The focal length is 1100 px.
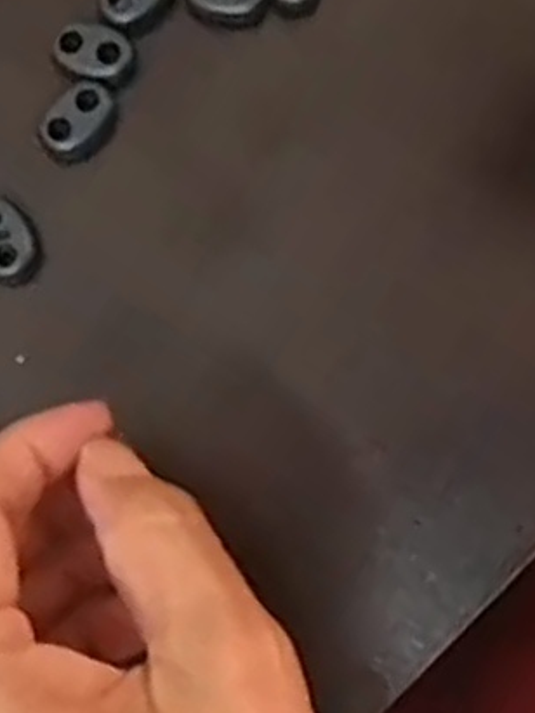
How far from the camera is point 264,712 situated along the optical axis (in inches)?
7.23

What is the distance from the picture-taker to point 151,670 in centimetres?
19.1

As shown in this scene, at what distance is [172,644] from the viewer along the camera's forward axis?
0.192 meters

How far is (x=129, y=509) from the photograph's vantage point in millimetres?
207

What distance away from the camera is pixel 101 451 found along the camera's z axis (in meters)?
0.224

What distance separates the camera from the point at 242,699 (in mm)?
184

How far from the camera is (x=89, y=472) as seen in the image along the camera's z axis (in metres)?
0.219

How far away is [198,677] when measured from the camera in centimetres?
18.8

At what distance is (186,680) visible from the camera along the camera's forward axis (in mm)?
188
